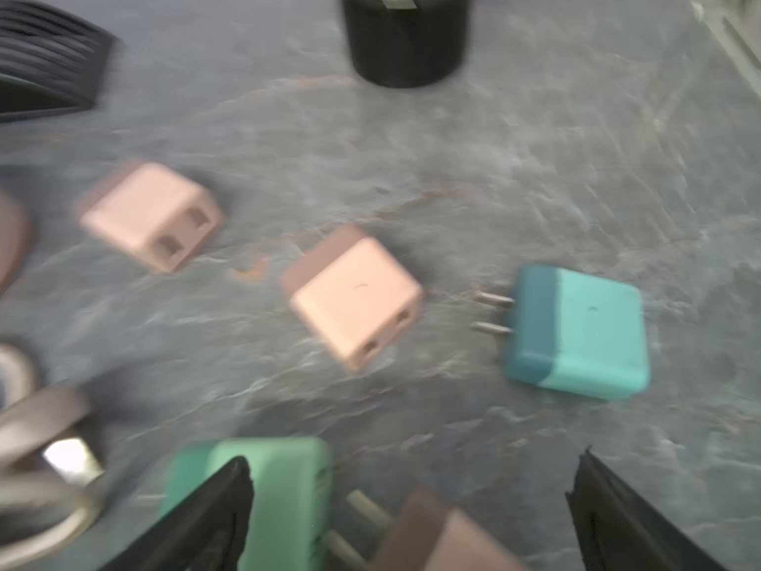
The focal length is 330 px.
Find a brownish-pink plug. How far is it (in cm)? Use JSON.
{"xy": [447, 550], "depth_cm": 9.7}
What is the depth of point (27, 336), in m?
0.160
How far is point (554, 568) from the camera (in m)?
0.114
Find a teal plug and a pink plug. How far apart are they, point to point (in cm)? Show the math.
Teal plug: at (580, 334), depth ≈ 12.6 cm
Pink plug: at (356, 298), depth ≈ 13.5 cm
Difference across the image ≈ 8.7 cm
Depth difference = 13.5 - 12.6 = 0.9 cm
Total distance = sqrt(difference across the image^2 + depth difference^2) = sqrt(8.7^2 + 0.9^2) = 8.7 cm
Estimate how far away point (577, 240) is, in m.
0.176
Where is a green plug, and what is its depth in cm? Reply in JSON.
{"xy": [282, 509], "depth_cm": 10.4}
